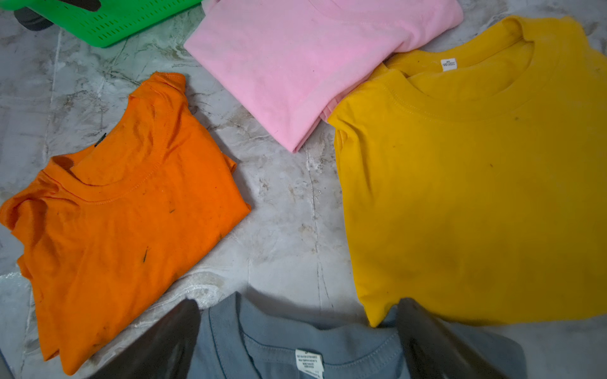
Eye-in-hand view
> Which of these two is further from the camera: pixel (395, 217), pixel (430, 28)? Reply in plain English.
Of pixel (395, 217) and pixel (430, 28), the more distant from the viewpoint is pixel (430, 28).
> From where this photo was taken, how far away is pixel (146, 170)? Reply in plain English.
Seen from the camera, pixel (146, 170) lies at a depth of 24.9 cm.
> Pixel (510, 132) is how far from the camera? Reply in plain English.
From the viewpoint of this photo, pixel (510, 132) is 19.1 cm away.
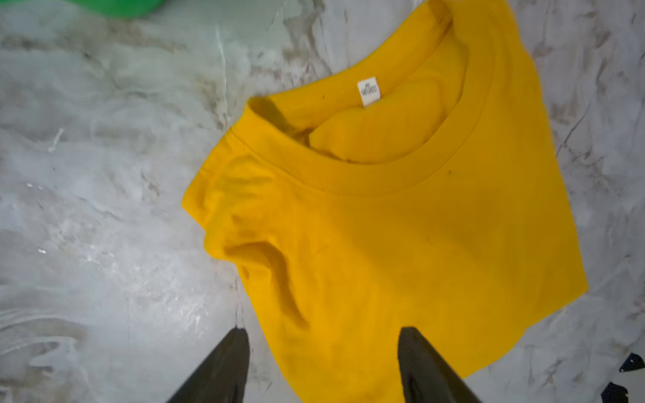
> From where this photo was taken, how far away is pixel (321, 189)? Reply in plain English.
Seen from the camera, pixel (321, 189) lies at a depth of 16.7 cm.
> Pixel (502, 2) is how far from the camera? Reply in plain English.
From the viewpoint of this photo, pixel (502, 2) is 17.9 cm away.
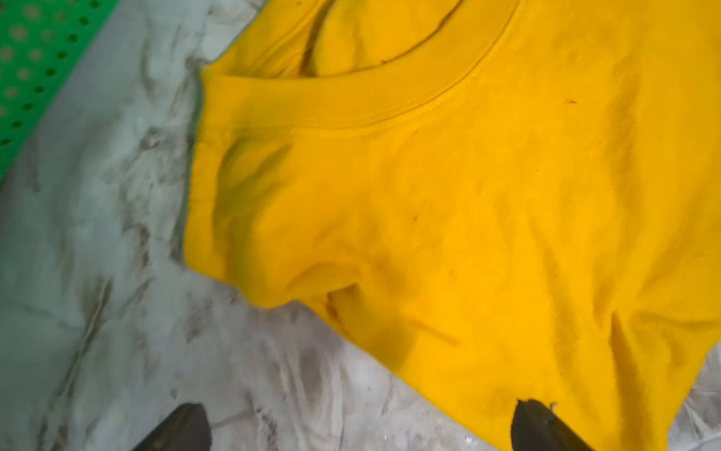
> From where this photo was taken, how far away is pixel (709, 316)? Reply in plain English.
Seen from the camera, pixel (709, 316) lies at a depth of 15.5 cm.
> Pixel (90, 100) is how far from the camera? Reply in plain English.
From the viewpoint of this photo, pixel (90, 100) is 15.3 cm away.
